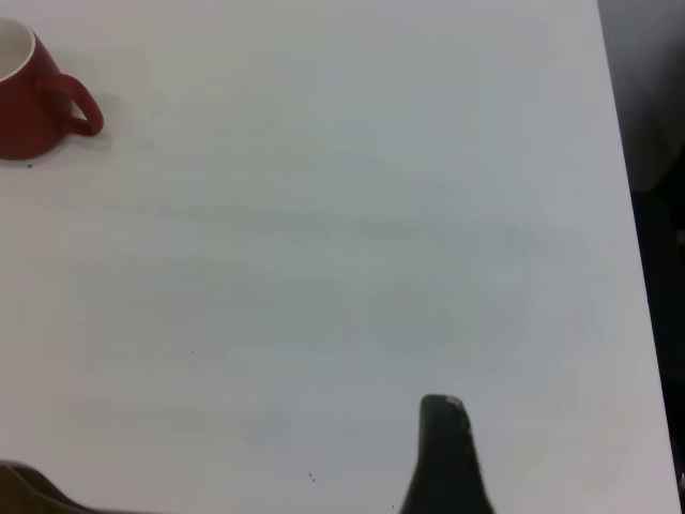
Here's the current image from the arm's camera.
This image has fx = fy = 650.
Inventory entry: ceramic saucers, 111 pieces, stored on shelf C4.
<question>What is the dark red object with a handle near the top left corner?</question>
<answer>It is a mug, partly cut off by the edge of the view.</answer>
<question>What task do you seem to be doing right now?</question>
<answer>I may be about to reach for the mug, but nothing in view makes the task certain.</answer>
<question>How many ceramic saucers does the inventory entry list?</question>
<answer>111 pieces</answer>
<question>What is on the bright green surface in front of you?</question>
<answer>The surface is white rather than bright green, and there is a mug on it.</answer>
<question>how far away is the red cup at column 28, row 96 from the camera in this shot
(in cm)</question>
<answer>About 50.6 cm from the camera.</answer>
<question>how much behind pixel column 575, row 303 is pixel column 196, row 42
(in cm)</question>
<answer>Pixel column 196, row 42 sits 12.3 cm further back.</answer>
